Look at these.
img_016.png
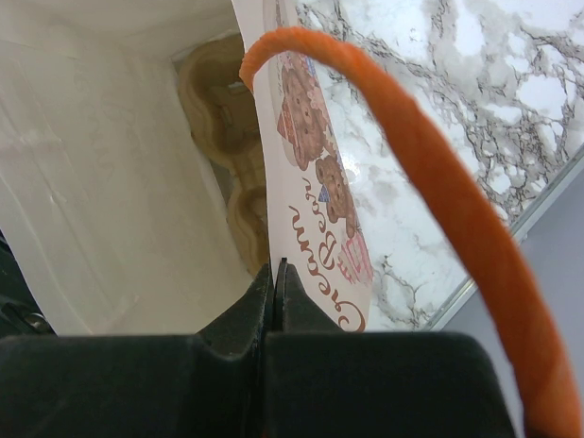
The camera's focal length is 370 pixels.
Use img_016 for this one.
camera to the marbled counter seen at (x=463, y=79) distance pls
37.5 cm
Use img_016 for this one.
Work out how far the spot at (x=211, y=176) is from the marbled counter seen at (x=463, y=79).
27.2 cm
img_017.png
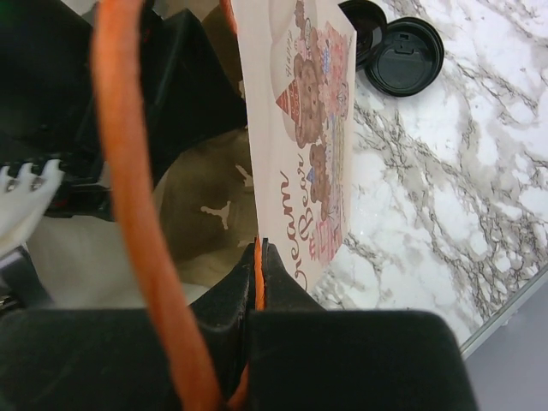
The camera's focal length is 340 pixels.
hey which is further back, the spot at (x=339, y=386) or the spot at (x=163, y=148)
The spot at (x=163, y=148)
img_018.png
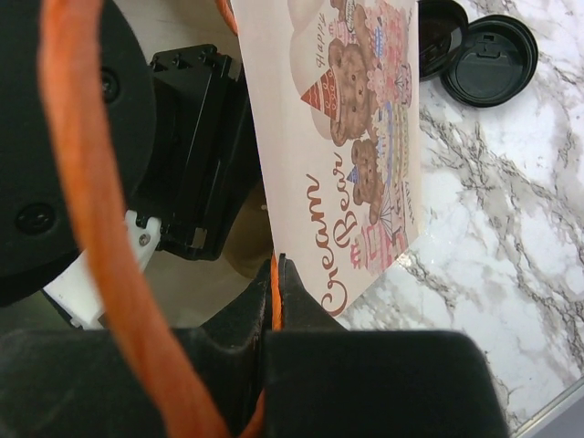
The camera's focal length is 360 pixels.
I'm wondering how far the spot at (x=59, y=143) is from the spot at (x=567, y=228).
49.1 cm
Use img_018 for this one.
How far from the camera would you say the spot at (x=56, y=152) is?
6.6 cm
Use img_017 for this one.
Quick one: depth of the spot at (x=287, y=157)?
17.0 cm
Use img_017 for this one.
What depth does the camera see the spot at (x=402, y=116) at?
44.3 cm
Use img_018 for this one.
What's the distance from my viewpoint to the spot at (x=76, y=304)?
16.2 cm
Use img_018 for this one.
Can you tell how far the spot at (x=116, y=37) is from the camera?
6.3 cm
